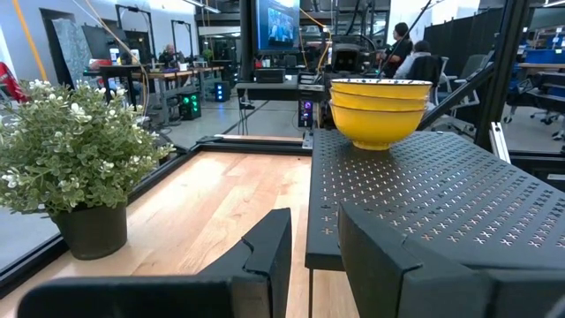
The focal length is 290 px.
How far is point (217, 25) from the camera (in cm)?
426.2
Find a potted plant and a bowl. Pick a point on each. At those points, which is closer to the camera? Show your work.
Potted plant: pixel (79, 154), depth ≈ 29.0 cm
Bowl: pixel (375, 128), depth ≈ 32.7 cm
Comparison: 29.0 < 32.7
Answer: potted plant
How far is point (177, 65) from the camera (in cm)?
377.9
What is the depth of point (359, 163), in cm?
31.8
